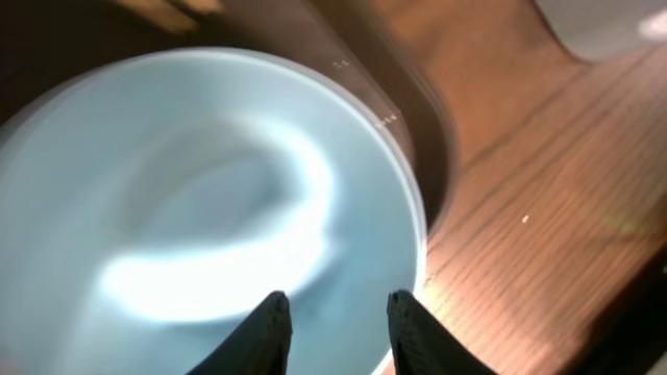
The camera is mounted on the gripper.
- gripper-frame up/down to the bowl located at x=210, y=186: Up by 1.7 cm.
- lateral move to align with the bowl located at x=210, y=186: Left by 4.6 cm.
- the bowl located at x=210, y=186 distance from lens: 12.5 cm.
